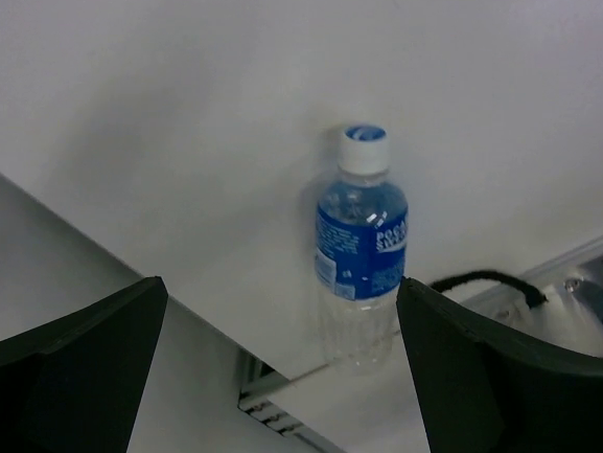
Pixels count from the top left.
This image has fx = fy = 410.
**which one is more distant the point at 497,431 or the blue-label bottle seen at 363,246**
The blue-label bottle seen at 363,246 is further.

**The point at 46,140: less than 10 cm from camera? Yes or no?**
No

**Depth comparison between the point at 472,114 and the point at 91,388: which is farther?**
The point at 472,114.

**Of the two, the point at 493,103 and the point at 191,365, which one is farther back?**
The more distant is the point at 191,365.

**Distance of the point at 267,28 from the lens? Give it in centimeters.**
The camera is 24.4 cm from the point at 267,28.

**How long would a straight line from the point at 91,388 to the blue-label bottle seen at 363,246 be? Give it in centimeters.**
They're about 19.1 cm apart.

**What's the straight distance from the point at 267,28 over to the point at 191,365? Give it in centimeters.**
The distance is about 38.9 cm.

